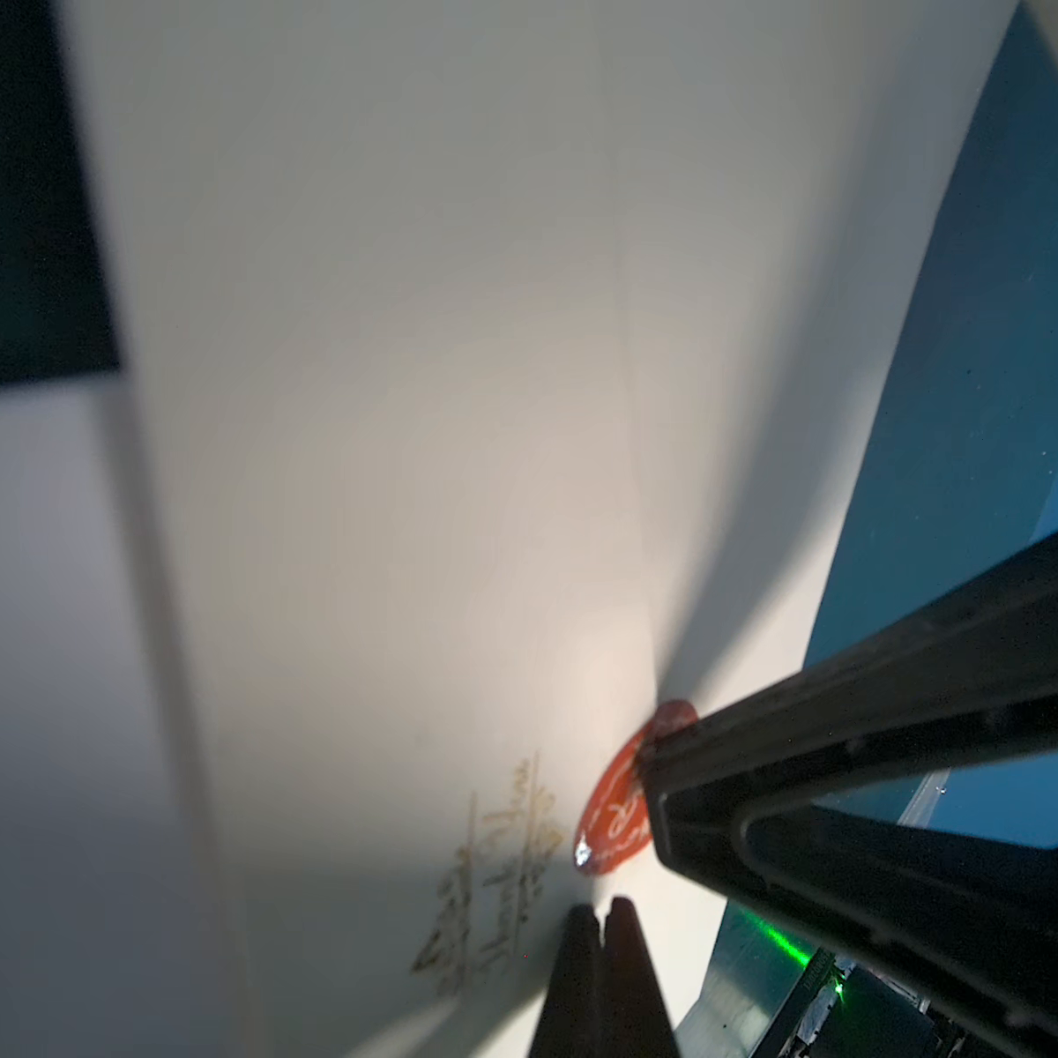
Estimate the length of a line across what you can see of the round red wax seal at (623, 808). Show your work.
Physical size ≈ 2.8 cm
Endpoints: (599, 876), (663, 703)
Apparent size = √((663 − 599)² + (876 − 703)²) = 184 px
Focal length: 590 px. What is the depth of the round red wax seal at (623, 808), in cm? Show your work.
Distance = focal length × physical size ÷ apparent size = 590 × 2.8 ÷ 184 = 9.0 cm
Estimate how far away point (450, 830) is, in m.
0.064
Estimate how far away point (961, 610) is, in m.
0.071
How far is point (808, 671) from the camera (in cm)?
7.9
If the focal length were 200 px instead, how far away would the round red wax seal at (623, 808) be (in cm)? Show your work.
Distance = focal length × physical size ÷ apparent size = 200 × 2.8 ÷ 184 = 3.0 cm
